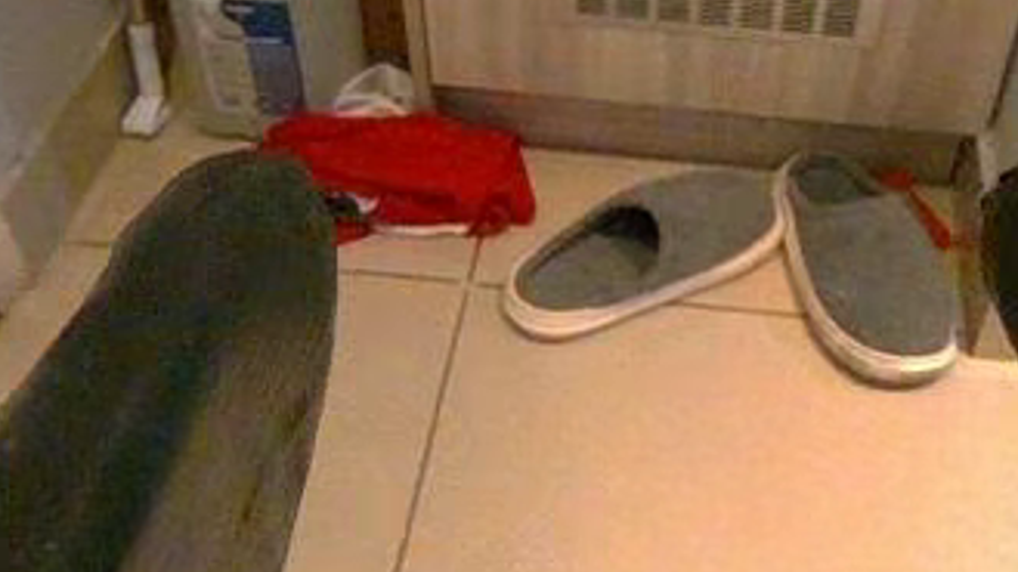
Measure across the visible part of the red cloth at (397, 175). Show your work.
Real size ≈ 9.4 cm
Endpoints: (393, 223), (403, 118)
Size in the image = √((403 - 393)² + (223 - 118)²) = 105 px
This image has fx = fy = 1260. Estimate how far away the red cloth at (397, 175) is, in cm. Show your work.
Distance = focal length · real size / size in the image = 1260 · 9.4 / 105 = 112.8 cm
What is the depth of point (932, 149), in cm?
108.4
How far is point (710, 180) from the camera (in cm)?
108.6
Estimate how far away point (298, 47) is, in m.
1.092
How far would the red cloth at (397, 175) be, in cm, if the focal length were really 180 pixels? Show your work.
Distance = focal length · real size / size in the image = 180 · 9.4 / 105 = 16.1 cm
